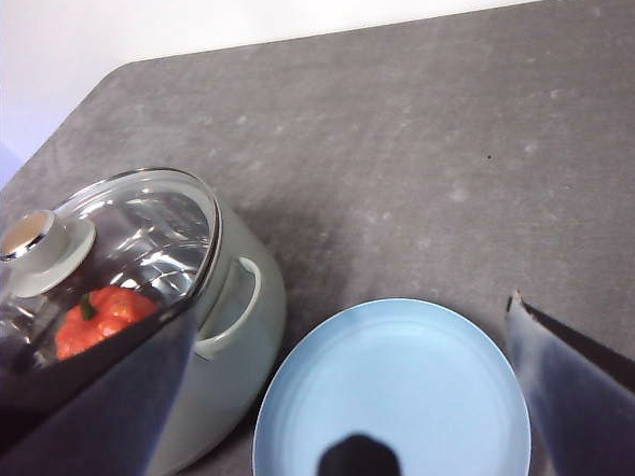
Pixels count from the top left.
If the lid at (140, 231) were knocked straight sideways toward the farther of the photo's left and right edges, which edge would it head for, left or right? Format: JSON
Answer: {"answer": "right"}
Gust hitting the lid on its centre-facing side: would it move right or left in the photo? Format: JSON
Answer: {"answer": "left"}
